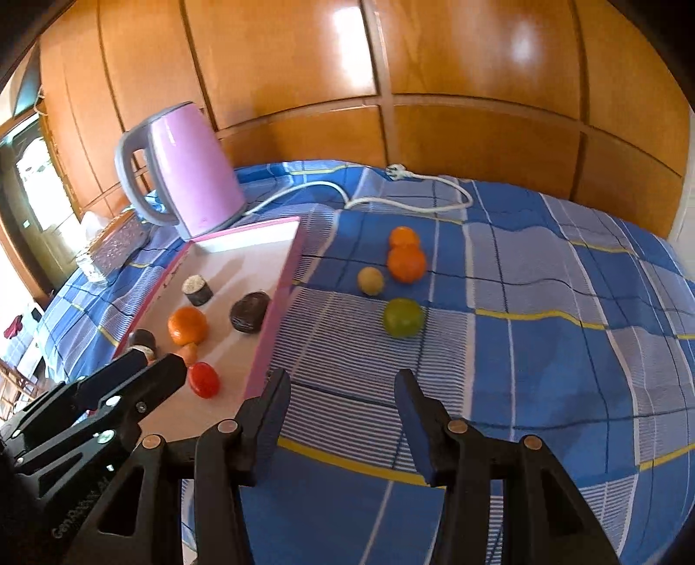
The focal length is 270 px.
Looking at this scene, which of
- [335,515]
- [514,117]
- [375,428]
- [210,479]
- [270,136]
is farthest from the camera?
[270,136]

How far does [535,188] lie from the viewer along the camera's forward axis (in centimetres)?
38.2

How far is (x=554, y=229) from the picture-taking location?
11.37 inches

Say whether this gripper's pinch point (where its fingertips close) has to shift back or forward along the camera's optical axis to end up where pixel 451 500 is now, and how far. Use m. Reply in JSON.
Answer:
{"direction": "back", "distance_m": 0.081}

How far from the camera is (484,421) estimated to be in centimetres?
15.2

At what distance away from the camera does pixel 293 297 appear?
0.269 meters

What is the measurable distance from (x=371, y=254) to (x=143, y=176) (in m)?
0.829

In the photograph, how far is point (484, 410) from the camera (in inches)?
6.20

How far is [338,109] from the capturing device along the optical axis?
403 millimetres

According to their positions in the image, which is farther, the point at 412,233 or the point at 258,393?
the point at 412,233

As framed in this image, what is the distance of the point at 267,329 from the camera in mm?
206

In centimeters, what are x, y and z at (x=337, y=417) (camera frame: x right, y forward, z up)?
(-0.3, 17.5, -8.1)

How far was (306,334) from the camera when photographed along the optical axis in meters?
0.233

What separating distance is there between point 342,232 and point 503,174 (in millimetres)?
341

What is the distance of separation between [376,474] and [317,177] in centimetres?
49.9

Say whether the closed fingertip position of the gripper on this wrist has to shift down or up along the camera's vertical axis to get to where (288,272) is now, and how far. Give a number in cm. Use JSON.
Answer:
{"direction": "up", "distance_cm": 6.7}

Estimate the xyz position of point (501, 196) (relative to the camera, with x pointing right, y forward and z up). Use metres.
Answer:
(0.263, 0.357, 0.174)

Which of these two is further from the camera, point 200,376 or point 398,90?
point 398,90

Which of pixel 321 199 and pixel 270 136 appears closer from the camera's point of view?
pixel 321 199

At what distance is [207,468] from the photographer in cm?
5.5

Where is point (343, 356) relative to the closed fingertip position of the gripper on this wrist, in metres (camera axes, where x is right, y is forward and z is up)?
(0.001, 0.084, -0.007)

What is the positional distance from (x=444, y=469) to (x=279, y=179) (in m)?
0.576

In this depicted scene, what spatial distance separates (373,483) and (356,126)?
1.712 ft

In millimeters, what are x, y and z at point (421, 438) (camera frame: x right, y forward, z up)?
(26, 76, -44)

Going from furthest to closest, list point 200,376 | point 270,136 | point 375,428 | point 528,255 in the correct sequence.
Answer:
point 270,136 → point 528,255 → point 200,376 → point 375,428

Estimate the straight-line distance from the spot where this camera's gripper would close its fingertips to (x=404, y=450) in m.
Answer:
0.075

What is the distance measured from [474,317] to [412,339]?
6.3cm
